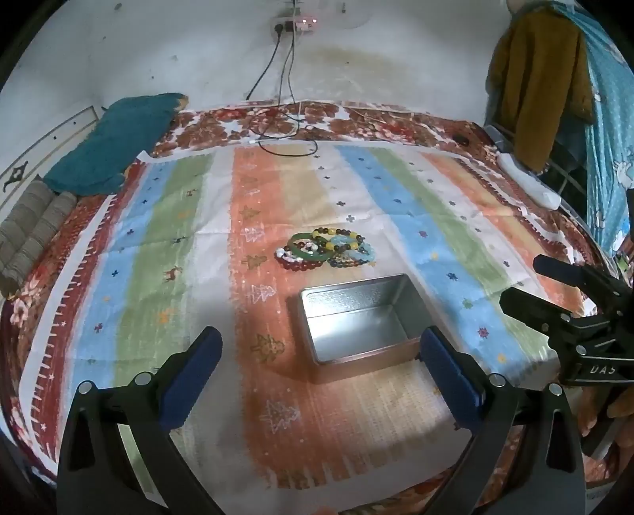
Prompt: Find the depth of the spot at (142, 242). Roughly is fine. Spell it out.
Response: Thirty-seven centimetres

Prompt: What is the depth value of the spot at (254, 447)? Roughly is fine. Spell it out.
Response: Nineteen centimetres

Prompt: Which of these is closer to the viewer: the spot at (245, 414) or the spot at (350, 241)?
Response: The spot at (245, 414)

Prompt: How far does the camera sit from the spot at (342, 458)? Roughly is fine. Spell it out.
Response: Nineteen centimetres

Prompt: how far away is the spot at (174, 101) from the camera in this shot
Roughly is fine. Spell it out.
Response: Seventy-two centimetres

Prompt: What depth does the camera see the spot at (472, 372) at? Roughly is fine. Spell it out.
Response: Seven centimetres

